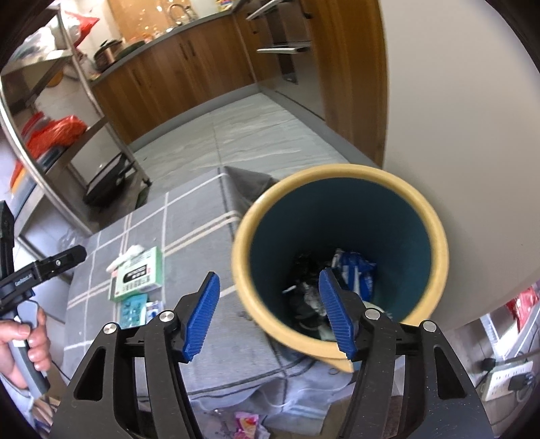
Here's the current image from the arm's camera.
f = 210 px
real distance pixel x=178, y=126 to pixel x=258, y=239:
162 centimeters.
pixel x=303, y=88 depth value:
71 centimeters.
closer to camera (pixel x=115, y=172 vs pixel x=174, y=263):
Pixel x=174, y=263.
